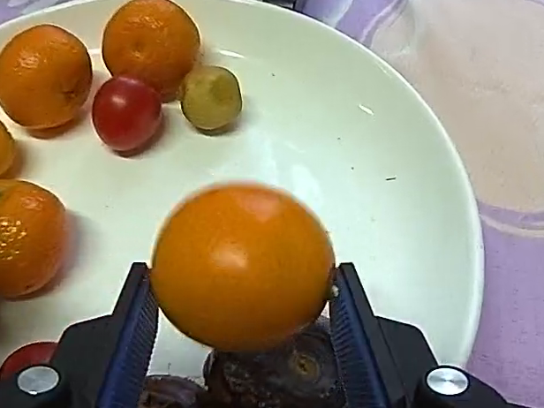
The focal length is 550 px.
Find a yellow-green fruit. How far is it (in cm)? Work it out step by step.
Pixel: (209, 99)
Edge pixels: (211, 66), (211, 131)
Size in the image = 131 - 66 = 65 px
Actual size ~ 2.7 cm
Distance = focal length * actual size / size in the image = 550 * 2.7 / 65 = 22.8 cm
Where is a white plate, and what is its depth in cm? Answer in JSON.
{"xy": [332, 126], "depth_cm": 22.5}
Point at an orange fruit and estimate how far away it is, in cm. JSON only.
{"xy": [43, 75], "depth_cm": 21.4}
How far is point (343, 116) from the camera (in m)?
0.223
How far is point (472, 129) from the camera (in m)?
0.229
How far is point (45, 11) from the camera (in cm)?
25.7
